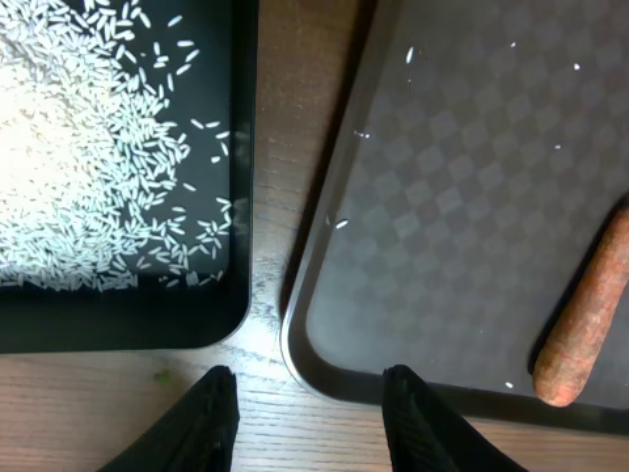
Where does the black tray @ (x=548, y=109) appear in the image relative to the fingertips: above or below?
Above.
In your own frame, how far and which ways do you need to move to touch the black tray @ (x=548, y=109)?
4.9 inches right, 1.4 inches up and 5.9 inches forward.
